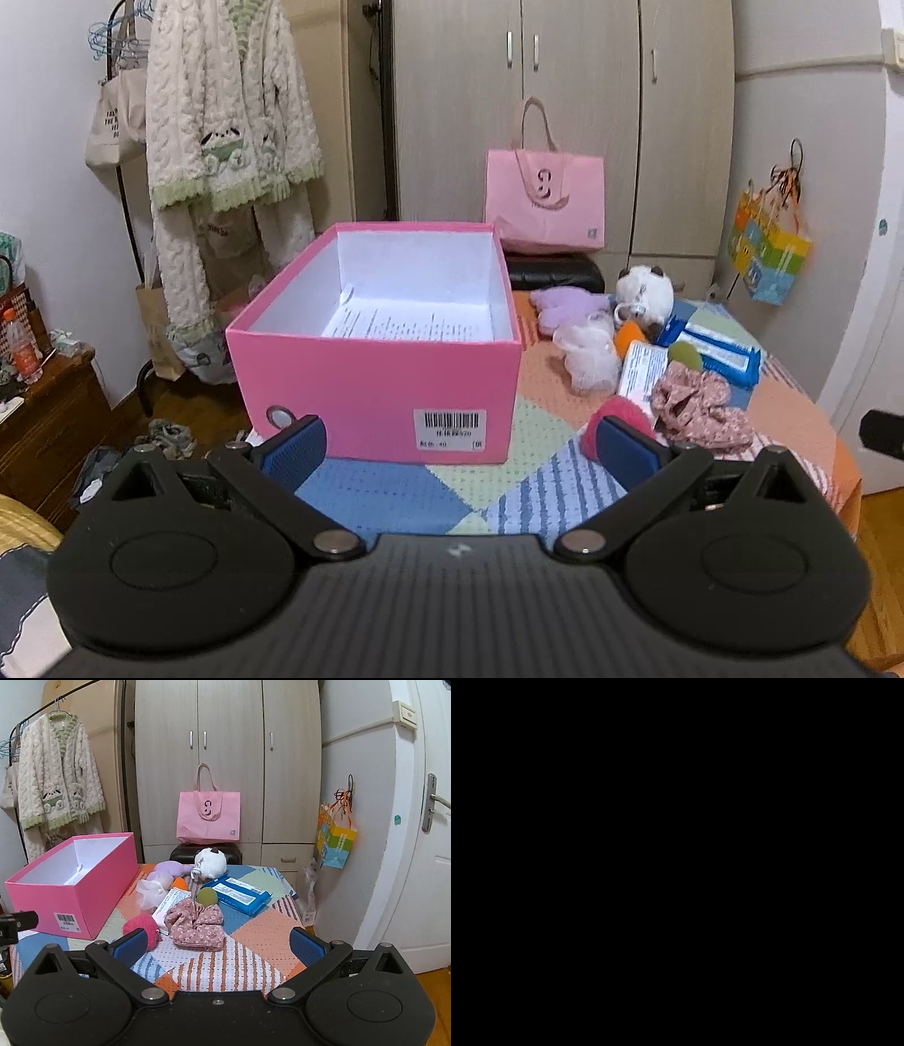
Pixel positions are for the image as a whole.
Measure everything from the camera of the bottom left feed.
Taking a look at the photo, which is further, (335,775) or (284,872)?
(284,872)

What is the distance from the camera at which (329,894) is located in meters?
1.095

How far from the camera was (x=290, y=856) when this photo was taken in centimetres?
132.8

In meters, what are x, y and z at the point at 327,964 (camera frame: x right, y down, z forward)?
(0.037, 0.035, 0.067)

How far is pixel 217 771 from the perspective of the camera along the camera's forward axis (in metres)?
1.112

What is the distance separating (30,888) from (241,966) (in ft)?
1.214

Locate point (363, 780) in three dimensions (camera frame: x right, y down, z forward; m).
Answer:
(0.568, -0.350, 0.738)

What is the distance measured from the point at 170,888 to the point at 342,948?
39.0 centimetres

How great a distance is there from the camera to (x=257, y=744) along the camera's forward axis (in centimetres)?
106.6

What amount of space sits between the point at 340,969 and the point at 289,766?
123.9cm

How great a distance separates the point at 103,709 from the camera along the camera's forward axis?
98.8 centimetres

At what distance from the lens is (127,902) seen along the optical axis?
0.433 metres

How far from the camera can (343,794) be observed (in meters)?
0.852

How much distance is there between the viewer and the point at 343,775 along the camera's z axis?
36.60 inches

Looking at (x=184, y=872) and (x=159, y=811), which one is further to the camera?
(x=159, y=811)

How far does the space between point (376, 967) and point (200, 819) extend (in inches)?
42.33

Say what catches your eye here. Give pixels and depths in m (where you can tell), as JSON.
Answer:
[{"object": "pink tote bag", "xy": [208, 817], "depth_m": 1.087}, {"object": "lilac plush", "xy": [169, 870]}, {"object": "white mesh sponge", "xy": [150, 894]}, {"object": "olive green round puff", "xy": [207, 897], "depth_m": 0.401}, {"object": "wardrobe", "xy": [230, 733], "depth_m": 1.037}, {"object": "white packet", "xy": [171, 904], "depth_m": 0.375}]

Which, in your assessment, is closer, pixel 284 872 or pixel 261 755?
pixel 261 755
